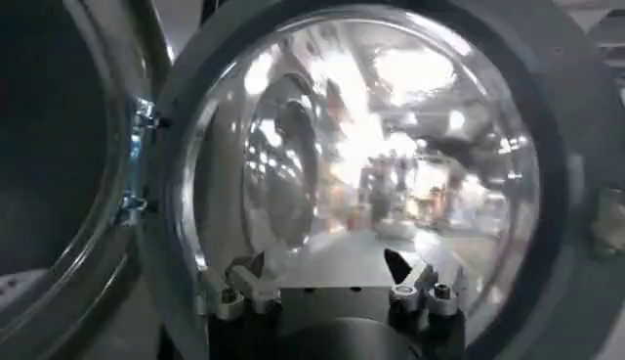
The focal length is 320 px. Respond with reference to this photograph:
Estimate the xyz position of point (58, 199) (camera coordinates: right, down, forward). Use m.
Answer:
(-0.289, 0.017, 0.362)

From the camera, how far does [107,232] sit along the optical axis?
38.3cm

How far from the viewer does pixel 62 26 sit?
0.333 metres

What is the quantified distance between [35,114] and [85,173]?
77mm

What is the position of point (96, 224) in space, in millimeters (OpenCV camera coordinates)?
(-259, 48, 382)

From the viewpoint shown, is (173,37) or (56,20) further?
(173,37)

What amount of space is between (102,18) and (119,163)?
0.532 feet

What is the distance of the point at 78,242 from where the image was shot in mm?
376

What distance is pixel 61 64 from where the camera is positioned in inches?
13.46

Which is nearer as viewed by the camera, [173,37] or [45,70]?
[45,70]

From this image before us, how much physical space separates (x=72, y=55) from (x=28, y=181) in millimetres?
143

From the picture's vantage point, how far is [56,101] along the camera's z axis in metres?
0.347

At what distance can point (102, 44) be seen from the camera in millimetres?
358

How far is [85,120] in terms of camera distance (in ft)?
1.213

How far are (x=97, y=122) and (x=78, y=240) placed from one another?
5.50 inches

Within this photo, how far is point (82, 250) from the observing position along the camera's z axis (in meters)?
0.373
